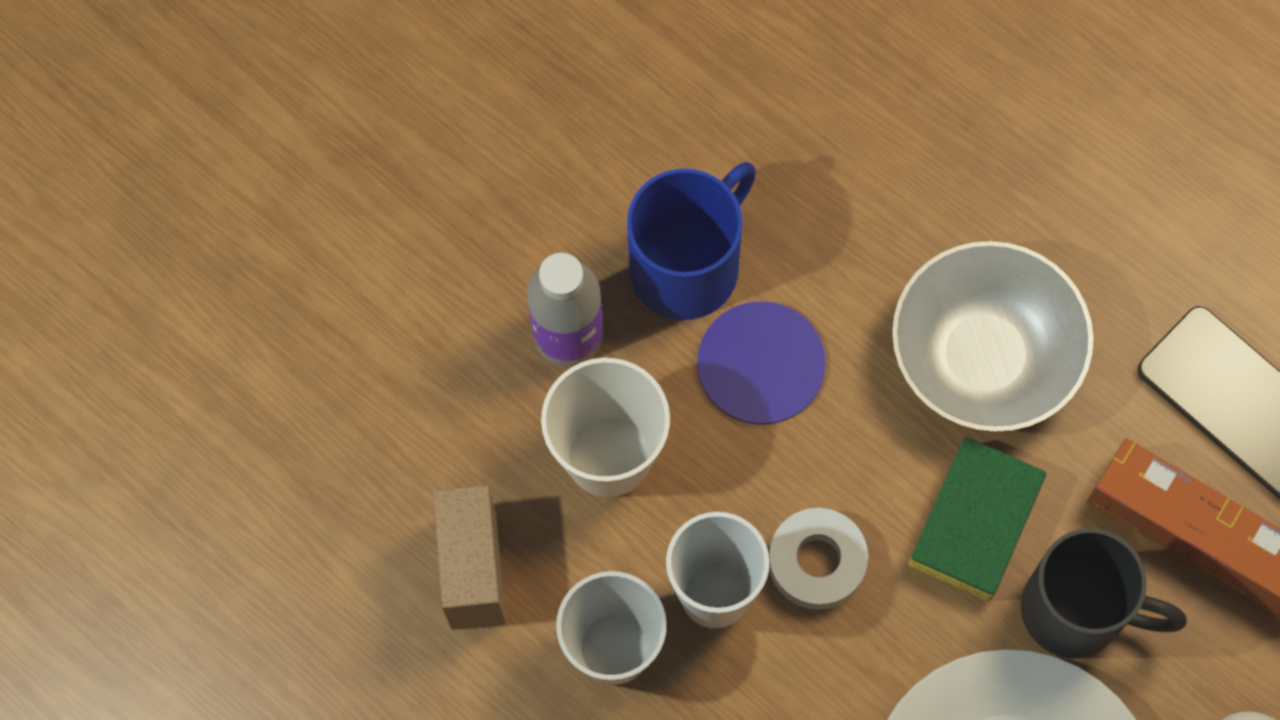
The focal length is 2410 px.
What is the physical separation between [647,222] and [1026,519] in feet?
1.16

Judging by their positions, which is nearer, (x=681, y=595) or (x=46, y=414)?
(x=681, y=595)

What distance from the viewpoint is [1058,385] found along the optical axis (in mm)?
1747

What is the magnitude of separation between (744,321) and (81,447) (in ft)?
1.63

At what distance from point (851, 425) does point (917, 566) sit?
0.12 m

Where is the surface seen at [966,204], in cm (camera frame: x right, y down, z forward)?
(24.6, -11.7, 181.6)

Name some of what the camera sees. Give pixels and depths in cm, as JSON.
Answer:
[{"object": "coaster", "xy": [761, 362], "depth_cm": 177.5}, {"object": "mug", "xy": [1090, 595], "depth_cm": 171.8}]

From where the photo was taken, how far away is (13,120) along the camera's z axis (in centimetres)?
184.7

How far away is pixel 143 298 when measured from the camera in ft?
5.91

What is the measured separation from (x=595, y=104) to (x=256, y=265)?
286 millimetres

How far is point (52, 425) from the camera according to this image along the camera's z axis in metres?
1.77

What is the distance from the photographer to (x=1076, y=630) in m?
1.63

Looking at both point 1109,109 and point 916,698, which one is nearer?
point 916,698

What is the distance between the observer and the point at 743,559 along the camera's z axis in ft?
5.55

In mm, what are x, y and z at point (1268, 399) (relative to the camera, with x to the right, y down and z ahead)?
(459, 29, 1757)

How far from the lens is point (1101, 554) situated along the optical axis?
1690 mm

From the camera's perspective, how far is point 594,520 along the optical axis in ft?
5.72
